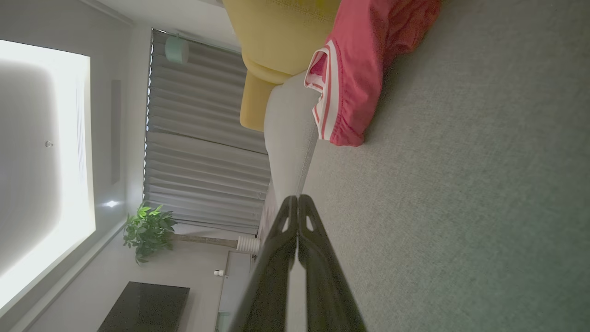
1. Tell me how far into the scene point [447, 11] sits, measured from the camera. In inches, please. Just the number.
6.5
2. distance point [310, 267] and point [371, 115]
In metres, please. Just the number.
0.188
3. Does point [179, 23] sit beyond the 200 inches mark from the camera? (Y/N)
N.
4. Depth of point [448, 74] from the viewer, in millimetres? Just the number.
156
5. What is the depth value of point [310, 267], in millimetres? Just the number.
70
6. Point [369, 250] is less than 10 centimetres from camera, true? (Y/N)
N.
